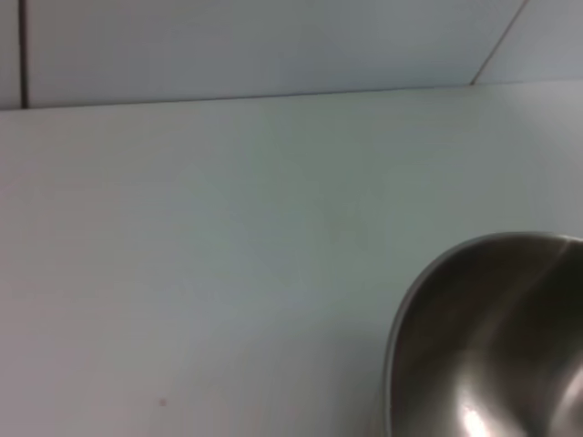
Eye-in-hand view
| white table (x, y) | <183, 256> |
